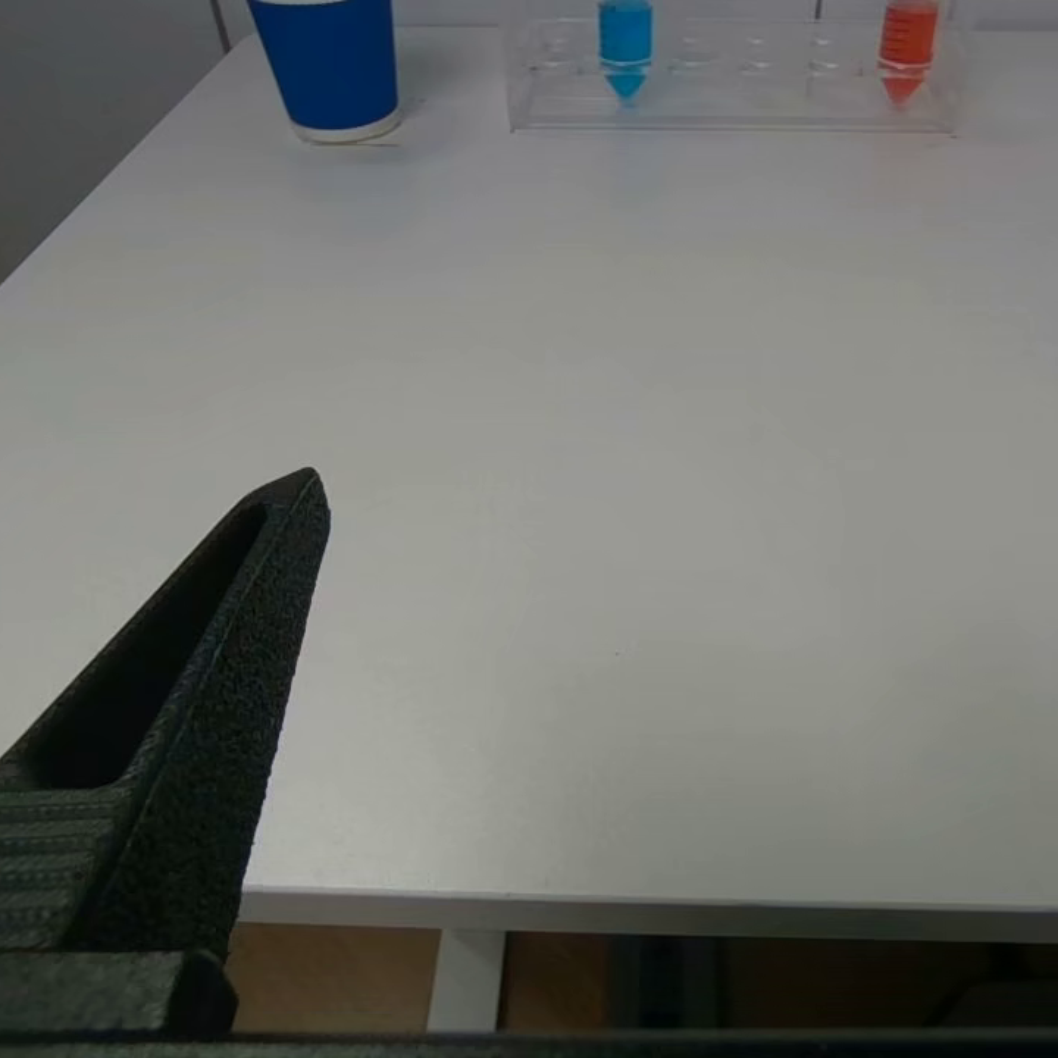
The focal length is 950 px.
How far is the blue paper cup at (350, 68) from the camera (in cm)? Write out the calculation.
Actual span ~ 6.3 cm
Opposite edges: (273, 75), (398, 65)
Span in pixels = sqrt((398 - 273)**2 + (75 - 65)**2) = 125 px
Depth = focal length * actual span / span in pixels = 950 * 6.3 / 125 = 47.9 cm
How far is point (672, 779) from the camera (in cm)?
23.5
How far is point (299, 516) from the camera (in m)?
0.112
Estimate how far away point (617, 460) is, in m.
0.319
